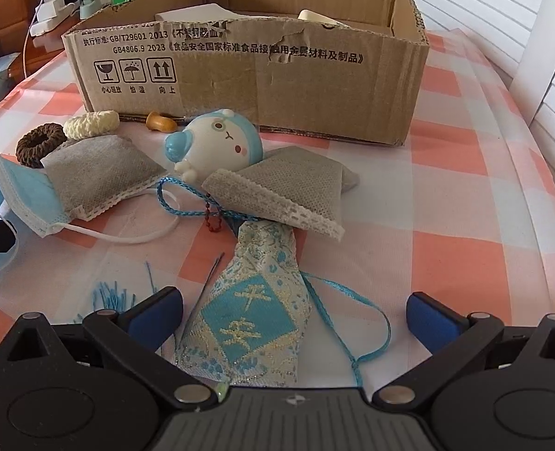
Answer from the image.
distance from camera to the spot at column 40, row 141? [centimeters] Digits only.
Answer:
22.4
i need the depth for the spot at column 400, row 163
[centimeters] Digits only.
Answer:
21.1
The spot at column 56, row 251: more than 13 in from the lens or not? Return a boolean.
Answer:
false
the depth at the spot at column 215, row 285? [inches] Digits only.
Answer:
5.5
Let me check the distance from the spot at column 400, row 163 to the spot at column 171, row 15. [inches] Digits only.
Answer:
10.9
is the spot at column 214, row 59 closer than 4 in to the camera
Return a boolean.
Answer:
false
